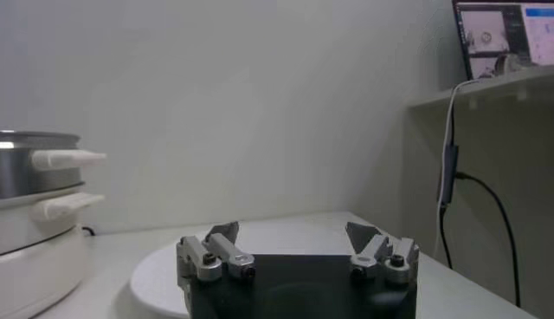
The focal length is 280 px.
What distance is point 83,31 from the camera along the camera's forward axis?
0.65m

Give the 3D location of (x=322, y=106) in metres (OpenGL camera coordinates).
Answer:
(0.115, 0.148, -0.772)

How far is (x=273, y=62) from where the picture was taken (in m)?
0.74

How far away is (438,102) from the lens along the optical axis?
74.7 cm

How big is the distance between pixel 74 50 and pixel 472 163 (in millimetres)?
1094

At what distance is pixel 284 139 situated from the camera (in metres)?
0.76

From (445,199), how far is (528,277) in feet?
1.90

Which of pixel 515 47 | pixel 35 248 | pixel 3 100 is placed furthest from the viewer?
pixel 515 47

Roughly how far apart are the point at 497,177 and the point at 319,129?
0.56 metres

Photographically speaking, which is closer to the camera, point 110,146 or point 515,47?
point 110,146

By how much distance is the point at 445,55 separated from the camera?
0.83 meters

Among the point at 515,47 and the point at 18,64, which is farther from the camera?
the point at 515,47

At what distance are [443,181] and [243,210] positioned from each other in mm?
480

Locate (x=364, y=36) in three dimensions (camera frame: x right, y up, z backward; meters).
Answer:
(0.234, 0.342, -0.781)

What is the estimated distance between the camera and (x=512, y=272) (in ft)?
2.92

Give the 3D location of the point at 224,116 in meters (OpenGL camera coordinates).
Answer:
(-0.142, 0.112, -0.724)

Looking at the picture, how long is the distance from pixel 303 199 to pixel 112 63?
0.58 m

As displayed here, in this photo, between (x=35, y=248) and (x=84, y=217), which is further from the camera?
(x=84, y=217)

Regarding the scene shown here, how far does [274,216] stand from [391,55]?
1.833 ft

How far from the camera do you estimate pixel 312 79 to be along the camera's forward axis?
2.498 feet

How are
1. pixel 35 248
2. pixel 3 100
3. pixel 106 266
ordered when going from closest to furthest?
pixel 35 248
pixel 106 266
pixel 3 100

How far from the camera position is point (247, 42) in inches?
28.41

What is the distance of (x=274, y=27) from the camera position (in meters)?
0.73
